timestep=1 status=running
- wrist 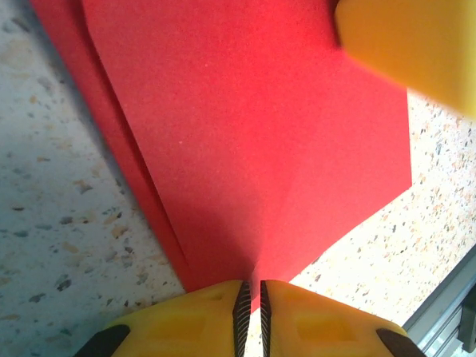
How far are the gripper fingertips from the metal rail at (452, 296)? ~210 mm.
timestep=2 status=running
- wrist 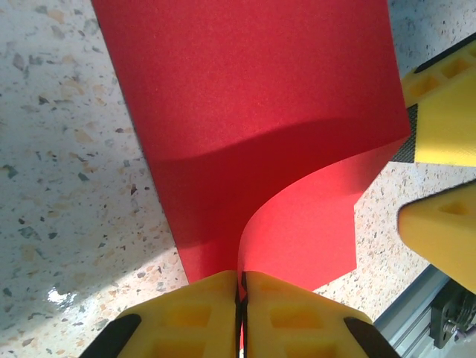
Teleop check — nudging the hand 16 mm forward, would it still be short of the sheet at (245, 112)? Yes.
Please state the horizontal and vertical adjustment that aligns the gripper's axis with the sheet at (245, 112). 1 mm right and 48 mm up.
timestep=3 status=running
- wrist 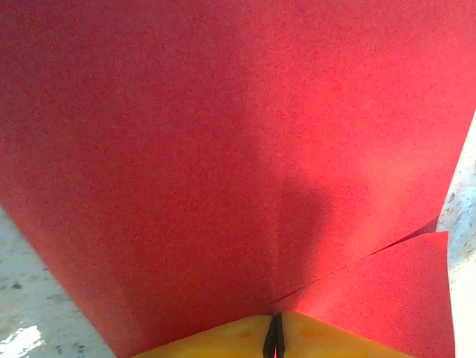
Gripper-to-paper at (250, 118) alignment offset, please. 4 mm left and 58 mm up.
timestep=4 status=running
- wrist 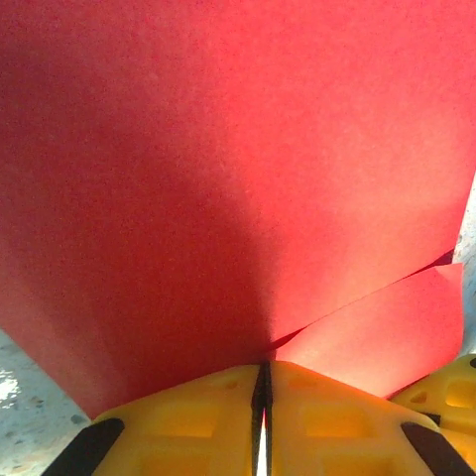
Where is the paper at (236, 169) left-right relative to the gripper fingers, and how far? 4 mm left.
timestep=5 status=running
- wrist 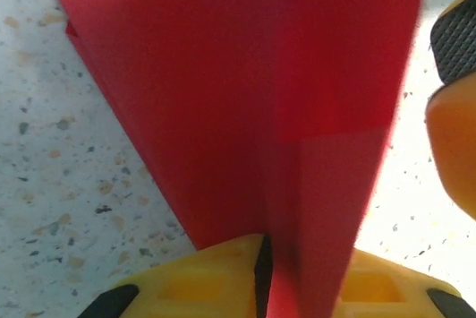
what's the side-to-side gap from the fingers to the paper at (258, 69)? 5 mm left.
